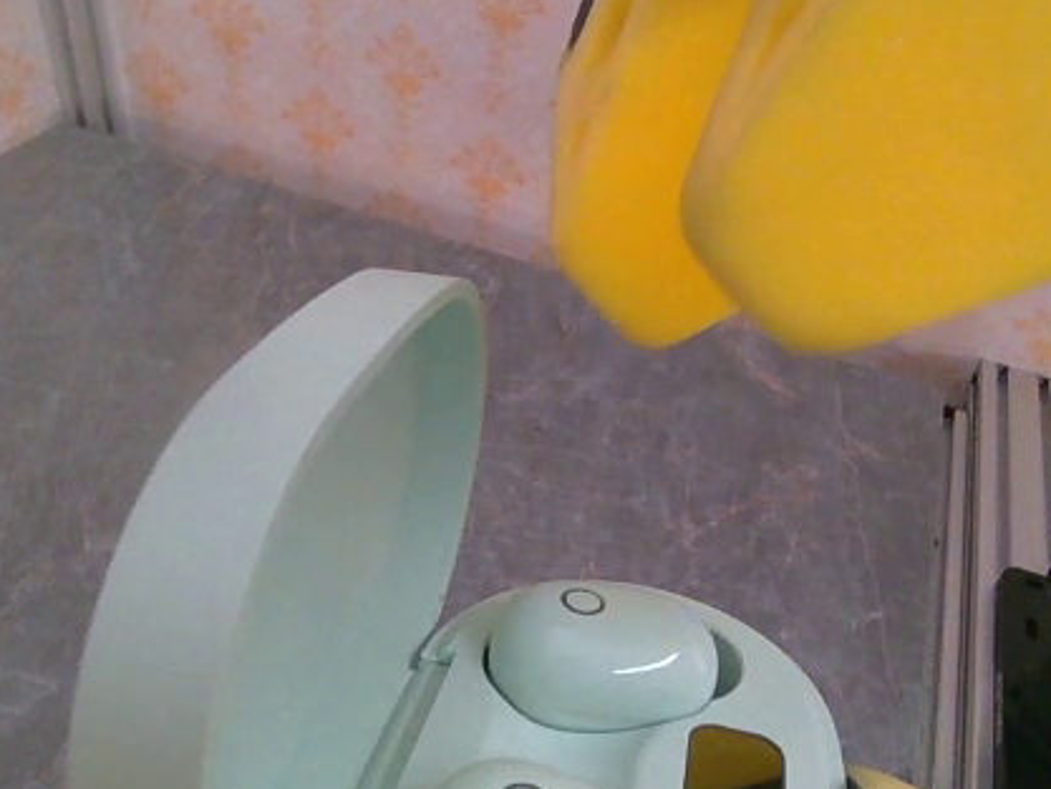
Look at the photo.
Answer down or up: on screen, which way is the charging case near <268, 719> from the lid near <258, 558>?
Down.
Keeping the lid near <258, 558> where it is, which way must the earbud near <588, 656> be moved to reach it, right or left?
Left.
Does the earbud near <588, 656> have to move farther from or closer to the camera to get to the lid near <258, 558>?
Closer.
